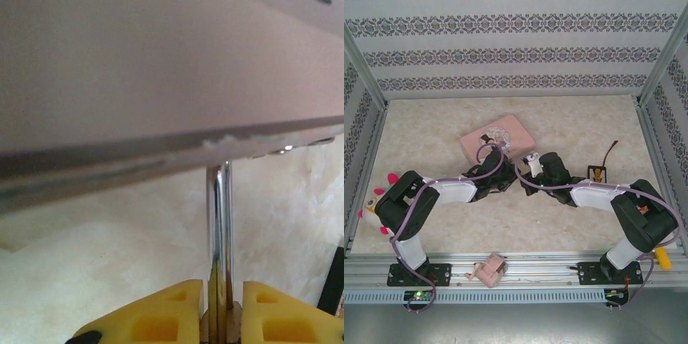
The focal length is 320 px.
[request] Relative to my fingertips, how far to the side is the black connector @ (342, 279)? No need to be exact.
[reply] 13 centimetres right
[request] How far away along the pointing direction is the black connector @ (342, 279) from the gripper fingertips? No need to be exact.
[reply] 18 centimetres
